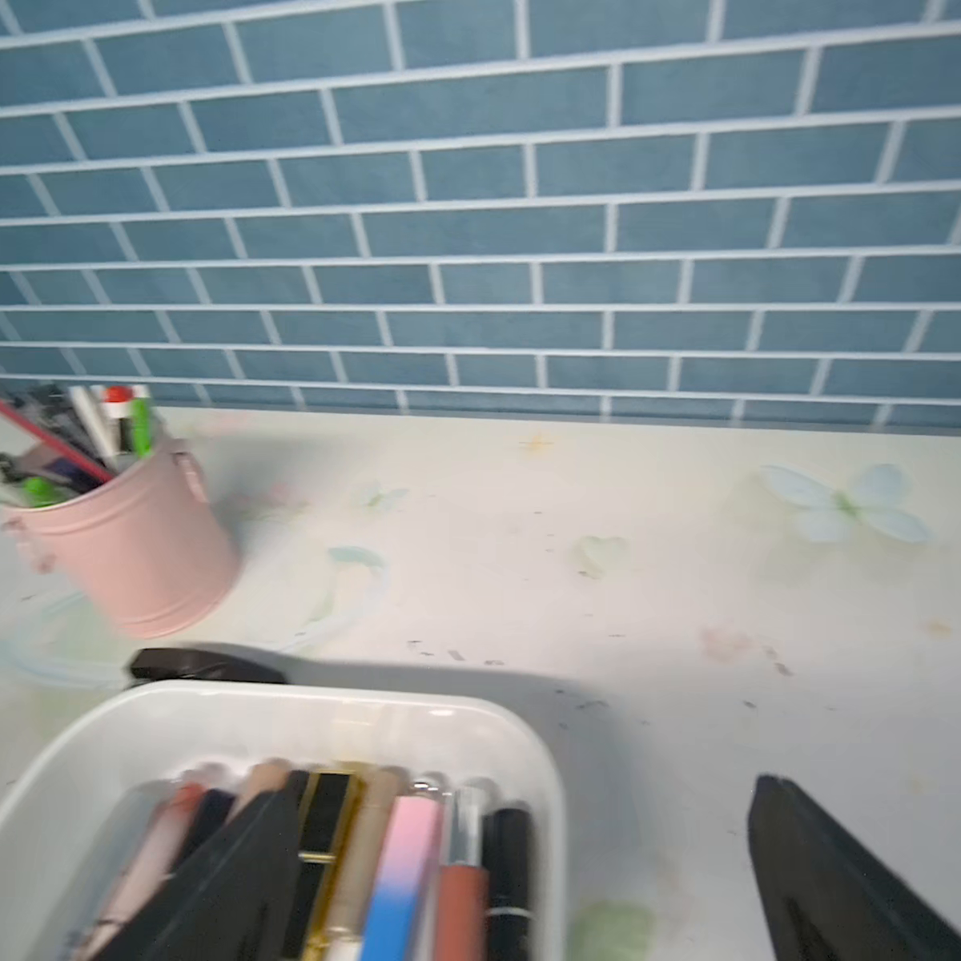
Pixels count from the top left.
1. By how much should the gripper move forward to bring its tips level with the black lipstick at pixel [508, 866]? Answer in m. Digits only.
0.084
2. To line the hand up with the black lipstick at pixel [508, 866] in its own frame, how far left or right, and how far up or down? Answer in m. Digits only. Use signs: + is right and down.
-0.001, 0.157
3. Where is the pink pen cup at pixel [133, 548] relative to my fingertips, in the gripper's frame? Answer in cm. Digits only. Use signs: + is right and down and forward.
-24.2, 9.4, 22.9
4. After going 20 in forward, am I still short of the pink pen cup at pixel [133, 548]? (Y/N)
N
